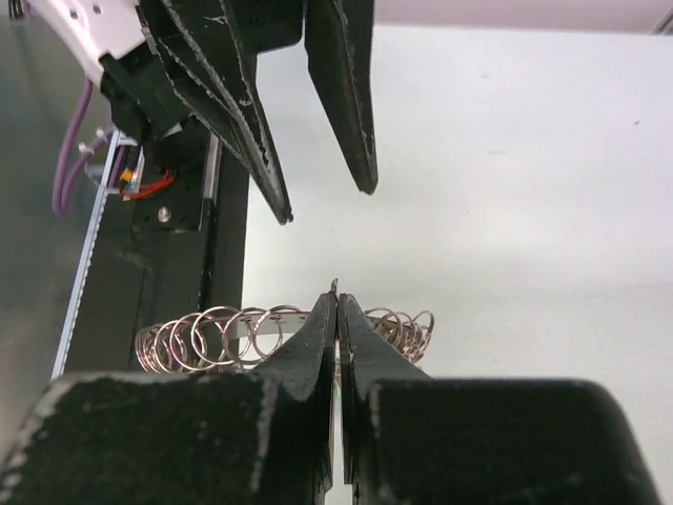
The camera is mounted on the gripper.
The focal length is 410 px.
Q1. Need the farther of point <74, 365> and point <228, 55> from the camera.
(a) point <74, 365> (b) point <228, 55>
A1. a

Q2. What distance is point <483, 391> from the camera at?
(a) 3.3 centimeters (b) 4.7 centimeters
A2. a

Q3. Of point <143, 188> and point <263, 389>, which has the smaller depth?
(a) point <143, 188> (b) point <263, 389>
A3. b

